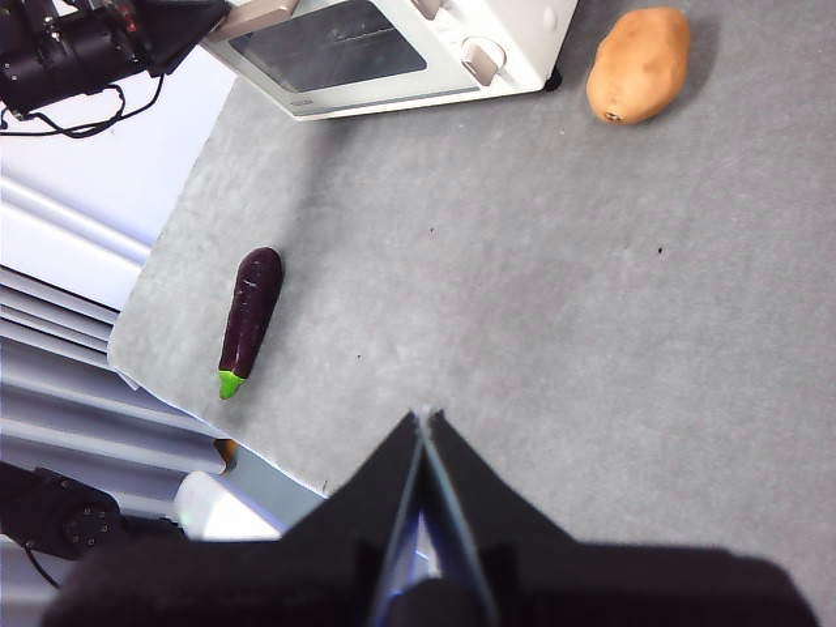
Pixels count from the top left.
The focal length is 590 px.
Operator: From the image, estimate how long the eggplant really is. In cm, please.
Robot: 16.4 cm
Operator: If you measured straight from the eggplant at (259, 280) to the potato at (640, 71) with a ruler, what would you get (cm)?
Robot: 42.7 cm
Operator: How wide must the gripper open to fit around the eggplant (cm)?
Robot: 4.2 cm
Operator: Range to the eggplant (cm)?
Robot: 64.4 cm
